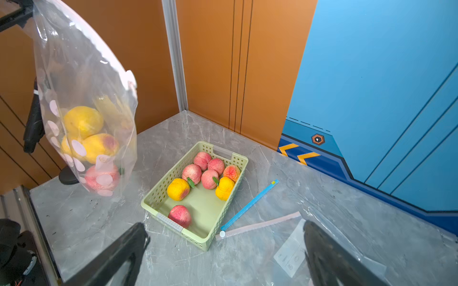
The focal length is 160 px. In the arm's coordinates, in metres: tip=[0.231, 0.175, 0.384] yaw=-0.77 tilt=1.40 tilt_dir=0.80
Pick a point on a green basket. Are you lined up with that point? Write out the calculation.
Green basket: pixel (207, 207)
Going straight down, the gripper lands: below the picture
Gap right in the picture ≈ -0.053 m
Gap up in the picture ≈ 0.238 m
Picture right, in the arm's axes = (cos(yaw), sin(yaw)) = (cos(-0.77), sin(-0.77)) = (0.718, -0.696)
Picture up, in the arm's axes = (-sin(yaw), cos(yaw)) = (0.696, 0.718)
Move = gap right · picture right + gap up · picture up = -0.053 · (0.718, -0.696) + 0.238 · (0.696, 0.718) = (0.128, 0.208) m
Target = tip + move = (0.231, 0.175) + (0.128, 0.208) = (0.359, 0.383) m
Length of the move = √(0.128² + 0.208²) = 0.244 m
Lined up (within 0.02 m)? 0.244 ≥ 0.02, so no
